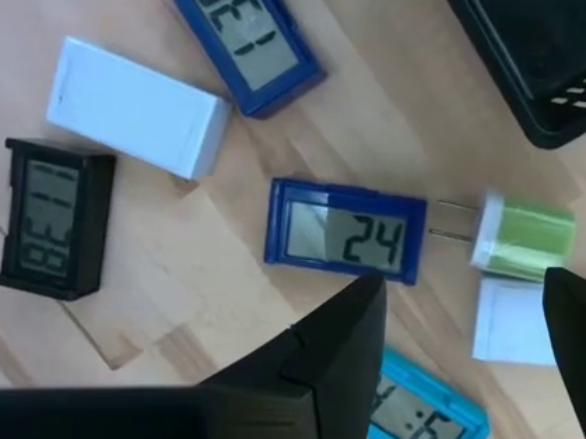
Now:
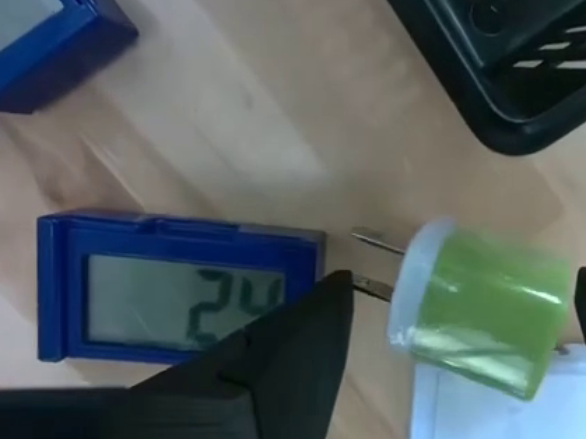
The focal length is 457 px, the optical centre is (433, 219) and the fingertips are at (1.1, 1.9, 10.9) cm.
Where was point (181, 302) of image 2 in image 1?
[341, 235]
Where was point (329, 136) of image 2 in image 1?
[433, 137]
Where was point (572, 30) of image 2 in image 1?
out of view
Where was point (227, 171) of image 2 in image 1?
[370, 158]
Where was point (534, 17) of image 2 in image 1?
[566, 71]
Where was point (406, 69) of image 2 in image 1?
[484, 98]
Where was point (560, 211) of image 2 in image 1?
[579, 193]
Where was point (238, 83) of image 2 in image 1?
[381, 104]
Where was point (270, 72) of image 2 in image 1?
[400, 98]
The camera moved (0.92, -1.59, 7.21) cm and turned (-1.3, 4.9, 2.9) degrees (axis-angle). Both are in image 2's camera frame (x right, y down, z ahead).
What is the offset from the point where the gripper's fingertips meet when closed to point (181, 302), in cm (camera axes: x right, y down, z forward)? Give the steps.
Match in image 1: (341, 235)
Lens distortion: small
Without the rotation = (341, 235) rotated by (1.3, -4.9, -2.9) degrees = (300, 231)
Shift in x = 300 - 181 = 119 px
Pixels from centre = 300 - 433 = -133 px
Depth = (focal length × move right - pixels from centre × move ahead) / shift = (457 × 0.92 - (-133) × 7.21) / 119 = (420.44 - (-958.93)) / 119 = 1379.37 / 119 = 11.6 cm
Right of the camera = (x - centre x) × depth / focal length = (181 - 433) × 11.6 / 457 = -6.4 cm
Down from the camera = (y - centre y) × depth / focal length = (302 - 219) × 11.6 / 457 = 2.1 cm
From the fingertips = (right, down, depth) - fingertips = (-6.4, 2.1, 11.6) - (1.1, 1.9, 10.9) = (-7.5, 0.2, 0.7) cm
Between the fingers? no
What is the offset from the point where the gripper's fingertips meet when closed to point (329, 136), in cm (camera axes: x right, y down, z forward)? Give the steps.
Match in image 1: (433, 137)
Lens distortion: small
Without the rotation = (433, 137) rotated by (1.3, -4.9, -2.9) degrees = (389, 127)
Shift in x = 389 - 329 = 60 px
Pixels from centre = 389 - 433 = -44 px
Depth = (focal length × move right - pixels from centre × move ahead) / shift = (457 × 0.92 - (-44) × 7.21) / 60 = (420.44 - (-317.24)) / 60 = 737.68 / 60 = 12.3 cm
Right of the camera = (x - centre x) × depth / focal length = (329 - 433) × 12.3 / 457 = -2.8 cm
Down from the camera = (y - centre y) × depth / focal length = (136 - 219) × 12.3 / 457 = -2.2 cm
From the fingertips = (right, down, depth) - fingertips = (-2.8, -2.2, 12.3) - (1.1, 1.9, 10.9) = (-3.9, -4.1, 1.4) cm
Between the fingers? no
